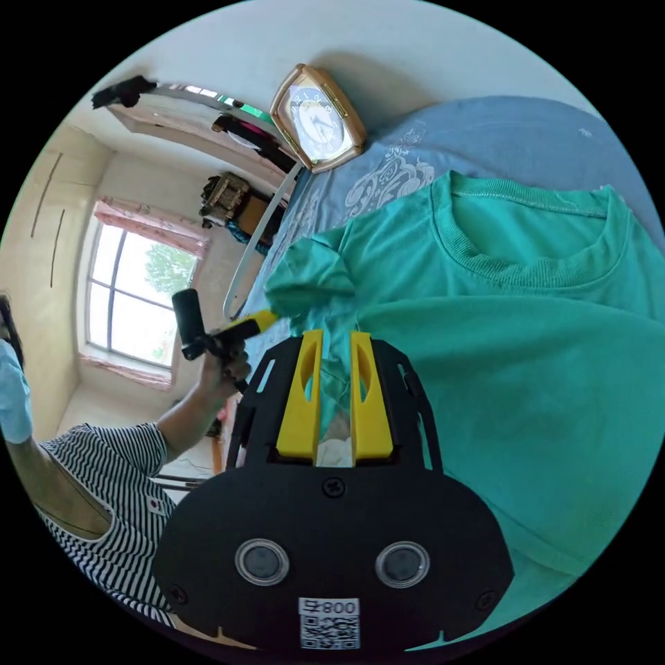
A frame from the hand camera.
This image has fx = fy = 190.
- Length of the straight line joining the surface at [205, 463] and the surface at [437, 260]? Answer in a sentence.
- The actual distance between the surface at [205, 463] and the surface at [437, 260] is close to 557.6 centimetres.
- distance camera the surface at [205, 463]
Answer in a sentence.
- The camera sees the surface at [205, 463] at a depth of 347.5 centimetres.
- What is the depth value of the surface at [328, 225]? Answer in a sentence.
- The estimated depth of the surface at [328, 225] from the camera is 58.7 centimetres.
